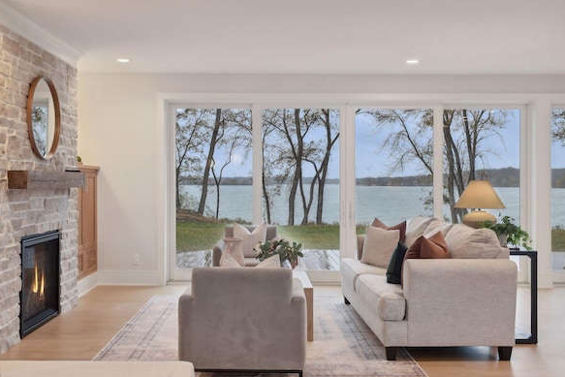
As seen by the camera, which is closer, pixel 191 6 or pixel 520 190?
pixel 191 6

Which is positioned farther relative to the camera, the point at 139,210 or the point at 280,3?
the point at 139,210

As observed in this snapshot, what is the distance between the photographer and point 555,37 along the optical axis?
17.6ft

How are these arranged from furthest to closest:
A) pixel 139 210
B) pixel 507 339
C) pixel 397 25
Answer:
pixel 139 210, pixel 397 25, pixel 507 339

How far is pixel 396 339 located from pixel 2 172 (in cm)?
318

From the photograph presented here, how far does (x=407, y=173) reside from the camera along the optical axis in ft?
24.3

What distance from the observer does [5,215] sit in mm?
4537

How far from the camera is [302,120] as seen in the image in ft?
24.4

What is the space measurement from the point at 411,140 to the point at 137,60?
3436 millimetres

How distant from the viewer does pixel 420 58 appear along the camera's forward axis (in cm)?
627

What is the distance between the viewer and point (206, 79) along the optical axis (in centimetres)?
726

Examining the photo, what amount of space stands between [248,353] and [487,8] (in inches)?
122

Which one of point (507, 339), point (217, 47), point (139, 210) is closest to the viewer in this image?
point (507, 339)

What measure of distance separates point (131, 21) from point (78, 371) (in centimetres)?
389

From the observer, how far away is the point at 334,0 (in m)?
4.30

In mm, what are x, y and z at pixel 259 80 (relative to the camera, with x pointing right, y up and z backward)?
(-285, 1322, -7255)

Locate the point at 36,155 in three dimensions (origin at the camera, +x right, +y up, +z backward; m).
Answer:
(-2.12, 0.28, -5.11)

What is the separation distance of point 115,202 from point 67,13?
3.03 metres

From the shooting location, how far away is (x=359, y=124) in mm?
7427

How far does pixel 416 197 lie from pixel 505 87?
5.67 ft

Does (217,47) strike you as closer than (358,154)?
Yes

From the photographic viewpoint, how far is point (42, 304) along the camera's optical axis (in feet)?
17.7

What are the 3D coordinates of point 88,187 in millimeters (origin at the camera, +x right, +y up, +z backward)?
(-2286, 11, -6990)
